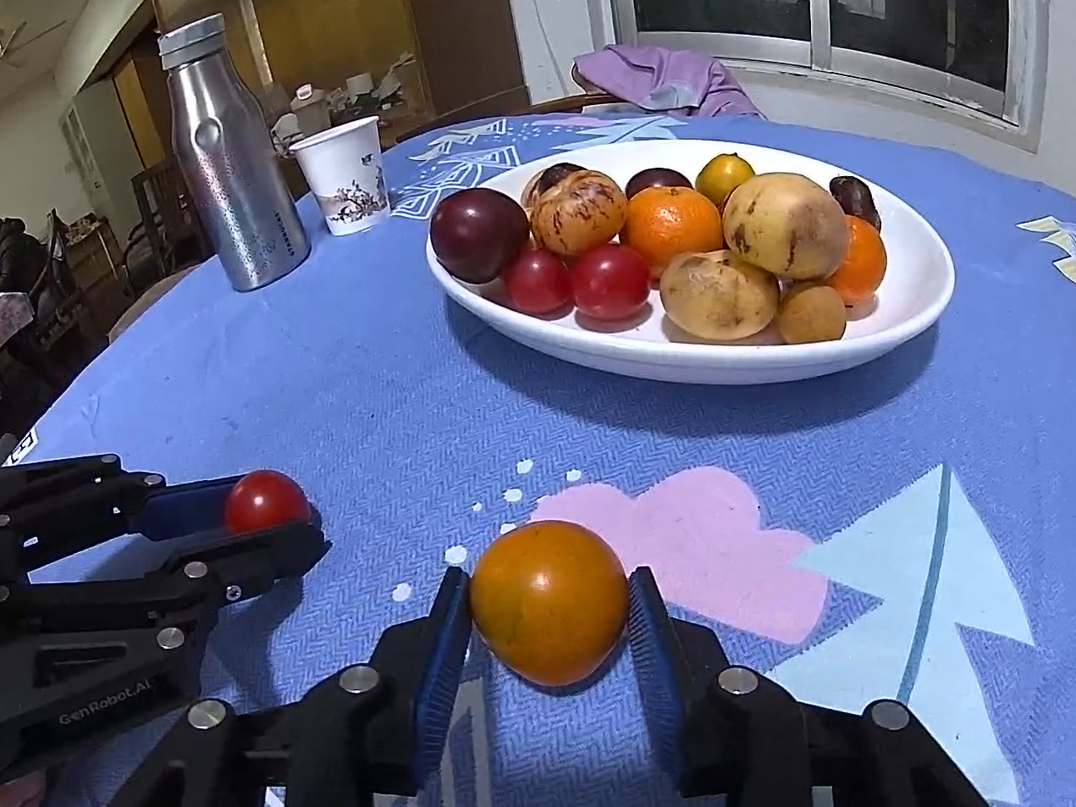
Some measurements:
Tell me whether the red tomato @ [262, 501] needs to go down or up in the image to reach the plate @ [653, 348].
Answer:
up
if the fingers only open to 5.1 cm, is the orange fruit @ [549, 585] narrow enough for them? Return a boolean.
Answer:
true
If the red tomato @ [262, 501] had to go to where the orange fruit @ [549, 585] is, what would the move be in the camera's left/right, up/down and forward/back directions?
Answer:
right by 9.5 cm, down by 1.2 cm, back by 4.4 cm
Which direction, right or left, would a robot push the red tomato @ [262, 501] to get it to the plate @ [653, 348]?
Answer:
right
